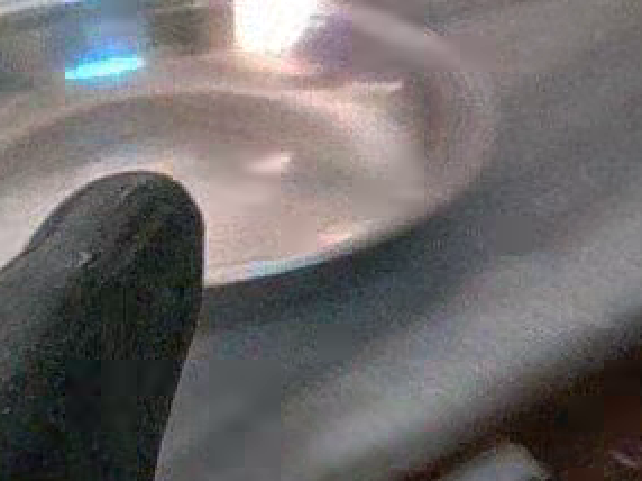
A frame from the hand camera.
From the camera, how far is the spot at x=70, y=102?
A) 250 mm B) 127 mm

A

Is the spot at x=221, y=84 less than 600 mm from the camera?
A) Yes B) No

A

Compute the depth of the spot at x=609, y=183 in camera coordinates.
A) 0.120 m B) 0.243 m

B

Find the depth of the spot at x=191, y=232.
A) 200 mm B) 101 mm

B

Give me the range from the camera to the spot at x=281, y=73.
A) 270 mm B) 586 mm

A

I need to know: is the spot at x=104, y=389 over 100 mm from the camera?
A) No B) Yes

A

